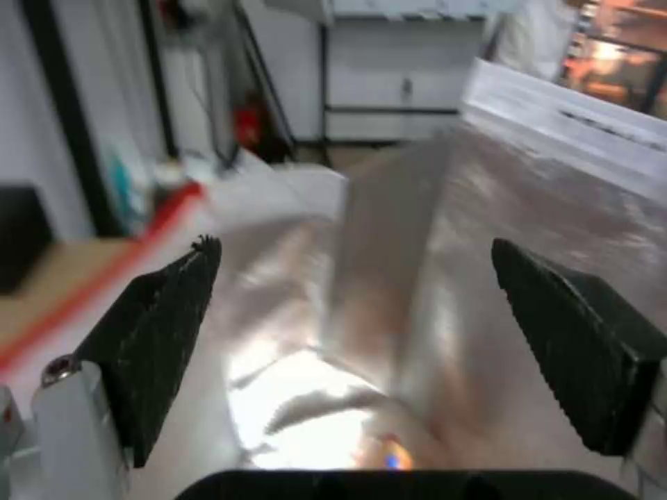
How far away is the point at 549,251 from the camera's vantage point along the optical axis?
0.858 feet

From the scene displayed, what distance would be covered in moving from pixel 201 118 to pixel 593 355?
72.08 inches

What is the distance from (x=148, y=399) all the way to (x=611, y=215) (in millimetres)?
272

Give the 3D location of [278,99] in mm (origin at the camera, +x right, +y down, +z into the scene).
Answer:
(-479, -936, 2858)

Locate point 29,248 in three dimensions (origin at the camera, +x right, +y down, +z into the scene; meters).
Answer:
(-0.517, 0.003, 0.564)

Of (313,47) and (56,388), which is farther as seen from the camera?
(313,47)

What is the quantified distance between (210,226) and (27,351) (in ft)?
0.328

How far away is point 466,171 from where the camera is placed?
10.83 inches

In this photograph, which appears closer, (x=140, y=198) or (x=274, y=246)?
(x=274, y=246)

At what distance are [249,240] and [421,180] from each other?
138 millimetres

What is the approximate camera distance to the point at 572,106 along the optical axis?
225mm

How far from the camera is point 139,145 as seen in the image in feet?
3.623

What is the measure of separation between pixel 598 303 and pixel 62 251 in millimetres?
795

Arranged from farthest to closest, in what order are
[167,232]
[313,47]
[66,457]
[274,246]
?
1. [313,47]
2. [274,246]
3. [167,232]
4. [66,457]

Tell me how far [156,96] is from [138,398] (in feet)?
4.387

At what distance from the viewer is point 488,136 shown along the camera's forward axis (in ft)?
0.821

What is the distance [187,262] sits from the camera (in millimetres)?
101

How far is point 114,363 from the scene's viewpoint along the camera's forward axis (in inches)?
2.73

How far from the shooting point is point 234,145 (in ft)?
8.122

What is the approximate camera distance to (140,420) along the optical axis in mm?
76

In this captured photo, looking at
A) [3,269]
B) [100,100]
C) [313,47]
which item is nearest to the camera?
[3,269]

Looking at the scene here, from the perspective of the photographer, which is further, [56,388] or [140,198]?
[140,198]

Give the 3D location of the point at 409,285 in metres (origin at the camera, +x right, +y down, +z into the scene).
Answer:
(0.071, 0.027, 0.323)
